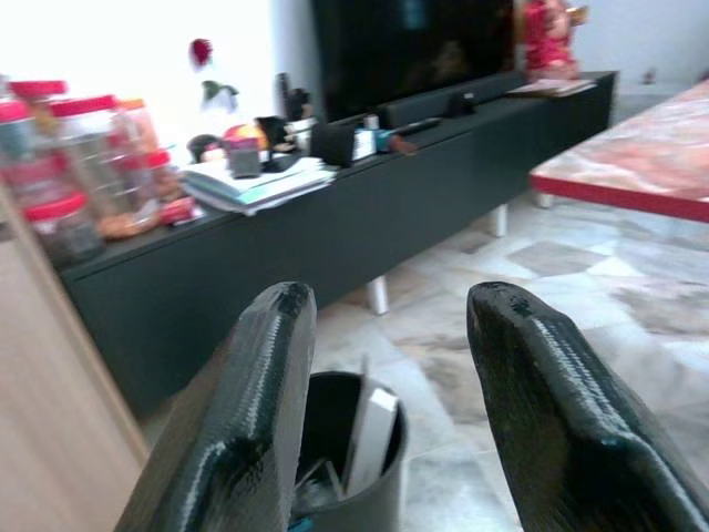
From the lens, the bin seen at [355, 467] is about 83.5 centimetres away.
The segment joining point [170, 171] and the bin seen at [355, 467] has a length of 77.6 centimetres.
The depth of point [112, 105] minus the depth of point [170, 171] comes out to -19.2 centimetres.
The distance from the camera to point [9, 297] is 60.1 centimetres.
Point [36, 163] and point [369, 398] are 74.0 centimetres apart.
